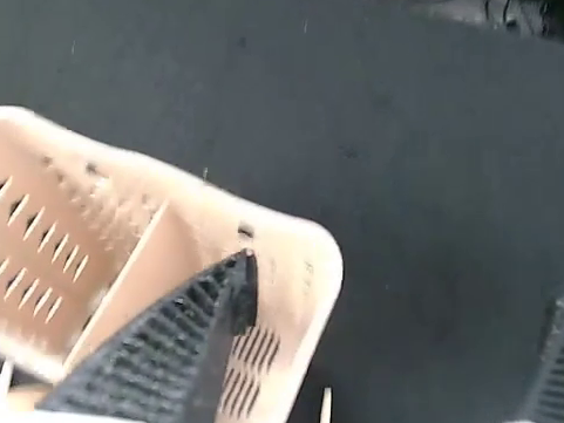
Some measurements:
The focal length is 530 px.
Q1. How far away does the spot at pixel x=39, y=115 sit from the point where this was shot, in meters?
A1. 0.371 metres

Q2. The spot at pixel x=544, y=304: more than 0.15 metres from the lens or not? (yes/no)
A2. Yes

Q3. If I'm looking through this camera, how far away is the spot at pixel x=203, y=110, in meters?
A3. 0.365 metres

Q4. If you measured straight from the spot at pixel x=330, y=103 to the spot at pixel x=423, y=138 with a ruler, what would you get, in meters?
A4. 0.067 metres

